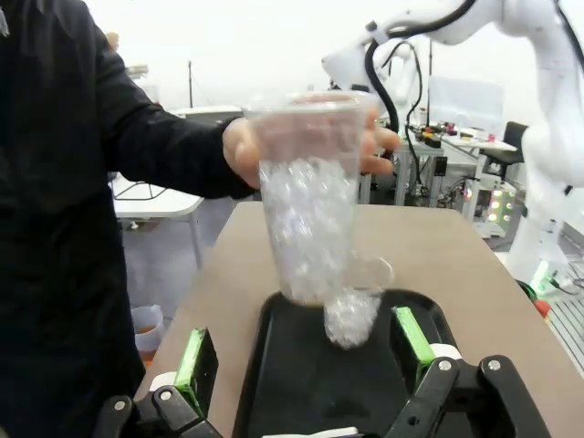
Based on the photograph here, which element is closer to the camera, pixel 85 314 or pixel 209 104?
pixel 85 314

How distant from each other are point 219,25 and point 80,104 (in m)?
3.829

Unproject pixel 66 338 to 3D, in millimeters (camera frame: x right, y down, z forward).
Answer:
(-289, 145, 334)

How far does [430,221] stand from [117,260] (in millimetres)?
677

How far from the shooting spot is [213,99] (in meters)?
3.790

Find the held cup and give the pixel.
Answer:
[310, 211]

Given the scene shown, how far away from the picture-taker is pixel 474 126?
2.077m

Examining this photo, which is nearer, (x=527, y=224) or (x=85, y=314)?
(x=85, y=314)

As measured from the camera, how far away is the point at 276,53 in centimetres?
348.0

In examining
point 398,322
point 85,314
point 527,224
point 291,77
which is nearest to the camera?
point 398,322

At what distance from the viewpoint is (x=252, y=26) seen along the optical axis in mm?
3367

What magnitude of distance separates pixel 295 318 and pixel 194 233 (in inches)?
28.27

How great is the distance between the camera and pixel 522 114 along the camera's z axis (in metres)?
3.027

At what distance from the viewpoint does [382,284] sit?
0.381m

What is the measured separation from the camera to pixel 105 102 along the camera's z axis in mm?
393

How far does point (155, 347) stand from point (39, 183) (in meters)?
1.234

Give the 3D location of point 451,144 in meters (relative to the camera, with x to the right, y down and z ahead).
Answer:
(1.328, -0.671, 2.503)

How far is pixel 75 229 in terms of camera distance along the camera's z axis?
35.4cm
